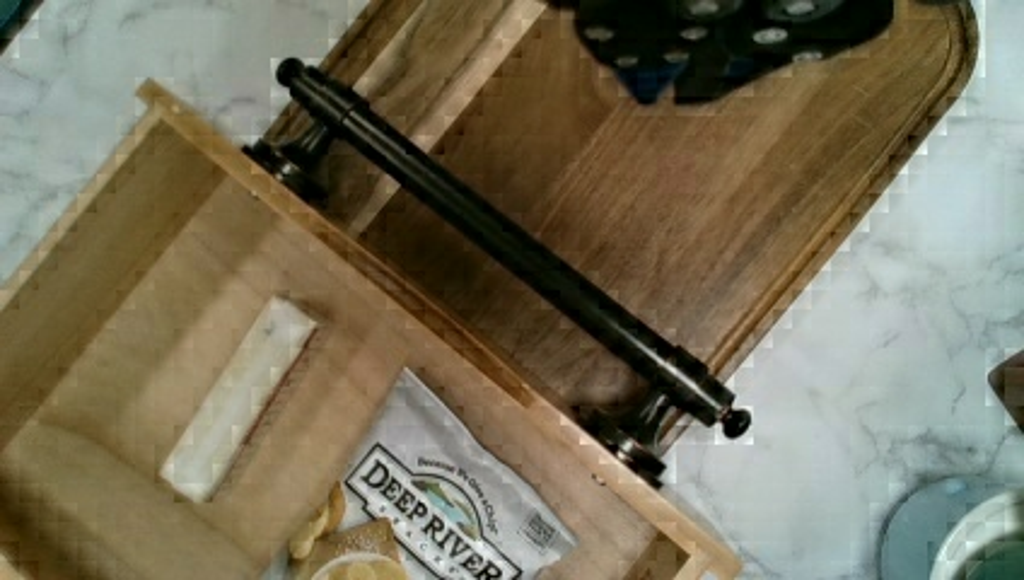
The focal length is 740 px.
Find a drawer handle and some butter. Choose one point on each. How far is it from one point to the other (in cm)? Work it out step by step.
Drawer handle: at (508, 247), depth ≈ 37.4 cm
Butter: at (240, 399), depth ≈ 41.2 cm
Gap in the image plane ≈ 17.0 cm
Depth gap = 41.2 − 37.4 = 3.8 cm
Straight-line distance = √(gap in the image plane² + depth gap²) = √(17.0² + 3.8²) = 17.4 cm
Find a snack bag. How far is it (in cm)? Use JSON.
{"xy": [452, 501], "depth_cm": 39.3}
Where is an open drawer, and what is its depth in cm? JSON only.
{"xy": [146, 228], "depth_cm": 42.8}
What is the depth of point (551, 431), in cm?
34.0
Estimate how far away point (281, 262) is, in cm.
45.0
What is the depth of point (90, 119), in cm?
50.5
